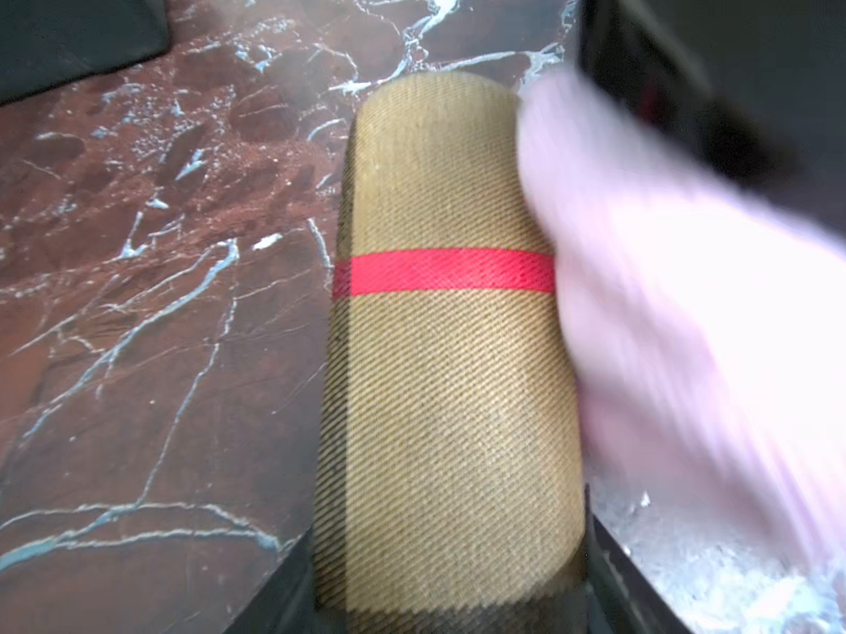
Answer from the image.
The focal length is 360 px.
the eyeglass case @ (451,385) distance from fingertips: 43 mm.
